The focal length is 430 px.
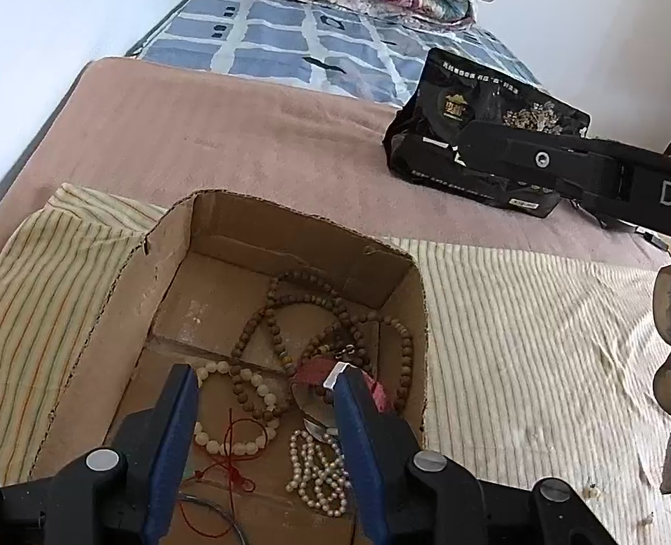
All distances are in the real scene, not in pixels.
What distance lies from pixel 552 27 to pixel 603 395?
1.697 meters

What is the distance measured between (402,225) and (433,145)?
0.337 ft

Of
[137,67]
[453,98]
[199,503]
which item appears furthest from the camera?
[137,67]

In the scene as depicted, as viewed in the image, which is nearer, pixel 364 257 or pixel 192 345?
pixel 192 345

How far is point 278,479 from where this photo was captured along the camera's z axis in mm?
228

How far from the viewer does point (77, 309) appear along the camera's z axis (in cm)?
25.4

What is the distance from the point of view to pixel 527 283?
419mm

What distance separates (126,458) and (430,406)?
0.256 m

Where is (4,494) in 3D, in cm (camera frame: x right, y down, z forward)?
(-6.2, 4.5, 5.8)

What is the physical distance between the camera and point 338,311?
309 mm

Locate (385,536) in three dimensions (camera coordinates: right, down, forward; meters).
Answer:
(0.010, 0.045, 0.064)

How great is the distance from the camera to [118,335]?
21.6 cm

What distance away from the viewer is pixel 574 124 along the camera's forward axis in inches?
17.76

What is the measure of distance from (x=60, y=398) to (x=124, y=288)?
0.075 meters

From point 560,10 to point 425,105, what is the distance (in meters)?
1.569

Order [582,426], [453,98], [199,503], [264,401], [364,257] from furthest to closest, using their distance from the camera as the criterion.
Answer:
[453,98]
[582,426]
[364,257]
[264,401]
[199,503]

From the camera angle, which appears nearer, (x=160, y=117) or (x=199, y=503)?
(x=199, y=503)

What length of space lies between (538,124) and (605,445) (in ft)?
1.138

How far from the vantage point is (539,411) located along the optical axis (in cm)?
32.0

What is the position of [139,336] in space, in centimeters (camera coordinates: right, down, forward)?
(-11.9, 4.0, 24.5)

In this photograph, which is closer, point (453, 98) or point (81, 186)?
point (81, 186)

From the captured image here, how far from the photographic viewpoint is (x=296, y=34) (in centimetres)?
75.9

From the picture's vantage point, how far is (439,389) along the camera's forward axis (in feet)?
1.011
